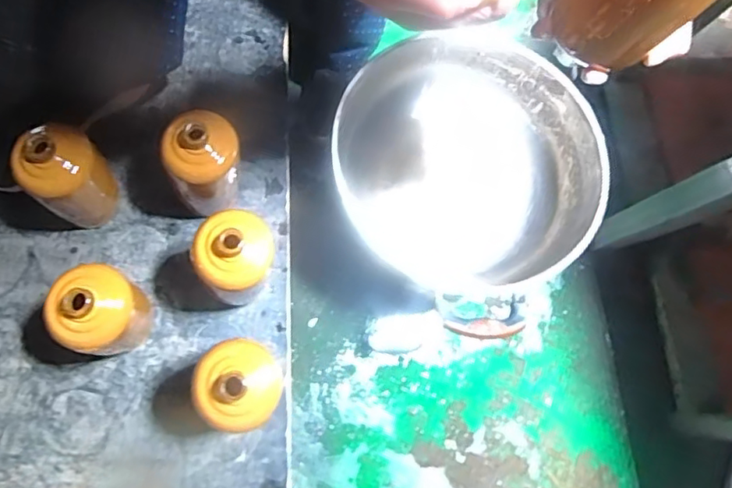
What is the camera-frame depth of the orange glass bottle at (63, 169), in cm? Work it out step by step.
Edges: (17, 138), (116, 210)
True size across the view: about 14.0 cm
Apparent size = sqrt((116 - 17)^2 + (210 - 138)^2) = 122 px
Focal length: about 560 px
Depth = focal length * true size / apparent size = 560 * 14.0 / 122 = 64.3 cm
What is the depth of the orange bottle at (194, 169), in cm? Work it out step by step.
Edges: (200, 109), (201, 216)
True size across the view: about 12.6 cm
Apparent size = sqrt((201 - 200)^2 + (216 - 109)^2) = 107 px
Depth = focal length * true size / apparent size = 560 * 12.6 / 107 = 65.9 cm
